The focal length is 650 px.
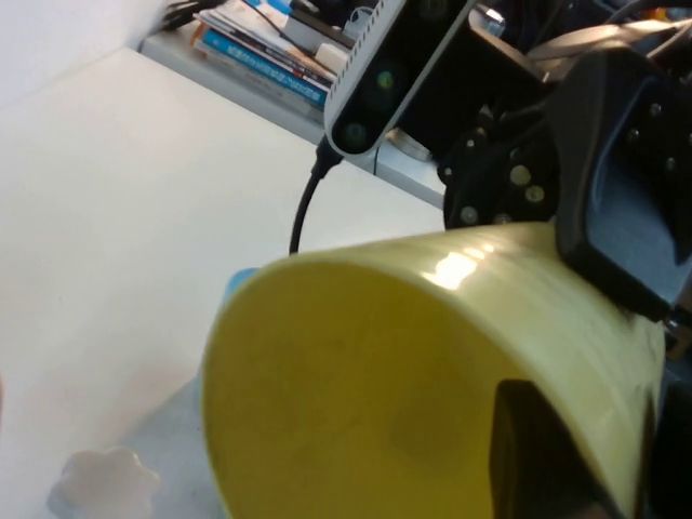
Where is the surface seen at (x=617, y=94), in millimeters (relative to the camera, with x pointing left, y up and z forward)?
(-64, 40, 152)

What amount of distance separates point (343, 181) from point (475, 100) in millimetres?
705

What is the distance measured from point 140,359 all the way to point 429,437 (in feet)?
1.13

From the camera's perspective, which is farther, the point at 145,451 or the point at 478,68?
the point at 145,451

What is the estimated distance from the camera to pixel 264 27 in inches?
37.96

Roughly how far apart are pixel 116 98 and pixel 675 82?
726 millimetres

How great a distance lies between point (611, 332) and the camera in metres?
0.11

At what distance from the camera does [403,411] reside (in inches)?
6.32

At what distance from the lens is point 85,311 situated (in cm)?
47.6

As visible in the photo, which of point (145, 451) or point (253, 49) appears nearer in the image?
point (145, 451)

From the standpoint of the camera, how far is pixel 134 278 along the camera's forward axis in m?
0.53

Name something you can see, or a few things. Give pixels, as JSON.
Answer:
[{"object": "cup", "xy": [357, 389]}]

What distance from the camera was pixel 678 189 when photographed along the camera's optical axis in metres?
0.15

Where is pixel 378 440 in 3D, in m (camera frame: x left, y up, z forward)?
(-0.009, -0.042, 0.158)

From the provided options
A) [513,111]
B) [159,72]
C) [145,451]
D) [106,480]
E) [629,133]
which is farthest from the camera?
[159,72]

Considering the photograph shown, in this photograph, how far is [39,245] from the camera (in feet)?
1.68

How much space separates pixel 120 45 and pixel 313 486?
80.5 centimetres

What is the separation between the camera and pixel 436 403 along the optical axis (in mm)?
162
